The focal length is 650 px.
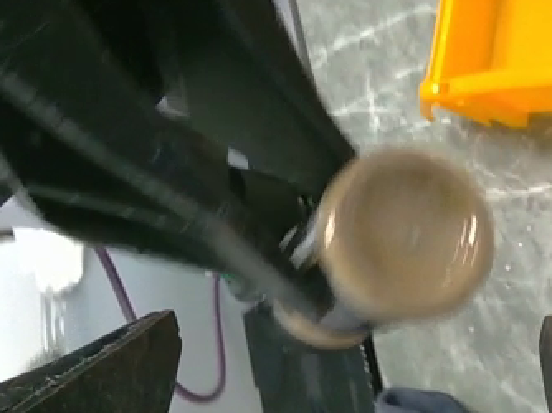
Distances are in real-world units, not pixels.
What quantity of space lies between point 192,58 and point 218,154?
0.033 m

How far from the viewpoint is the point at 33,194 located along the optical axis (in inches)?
6.64

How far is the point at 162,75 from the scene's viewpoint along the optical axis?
7.62 inches

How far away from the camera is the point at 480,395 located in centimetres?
36.4

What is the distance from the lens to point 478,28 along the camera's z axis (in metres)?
0.387

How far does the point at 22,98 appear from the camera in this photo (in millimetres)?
124

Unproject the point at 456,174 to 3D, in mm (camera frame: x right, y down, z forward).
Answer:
(41, -7, 143)

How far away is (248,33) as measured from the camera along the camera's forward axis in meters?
0.154

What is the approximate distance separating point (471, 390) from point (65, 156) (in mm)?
291

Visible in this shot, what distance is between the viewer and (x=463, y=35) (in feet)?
1.251

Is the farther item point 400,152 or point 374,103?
point 374,103

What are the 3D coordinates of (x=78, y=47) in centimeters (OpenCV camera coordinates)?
(-3.5, -2.9, 12.8)

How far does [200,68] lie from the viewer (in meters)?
0.176

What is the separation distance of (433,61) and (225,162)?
0.259 m

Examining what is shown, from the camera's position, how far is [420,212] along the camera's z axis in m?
0.142

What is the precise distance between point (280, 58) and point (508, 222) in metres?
0.254

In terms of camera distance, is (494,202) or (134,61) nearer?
(134,61)

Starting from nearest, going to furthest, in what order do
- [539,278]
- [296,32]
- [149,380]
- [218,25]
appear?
[149,380], [218,25], [539,278], [296,32]

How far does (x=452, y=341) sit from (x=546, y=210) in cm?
10.0

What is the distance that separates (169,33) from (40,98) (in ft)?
0.183

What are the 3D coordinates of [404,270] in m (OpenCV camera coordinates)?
(0.028, 0.014, 0.138)

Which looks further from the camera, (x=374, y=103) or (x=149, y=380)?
(x=374, y=103)

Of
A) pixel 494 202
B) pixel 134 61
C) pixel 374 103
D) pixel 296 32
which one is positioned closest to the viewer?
pixel 134 61
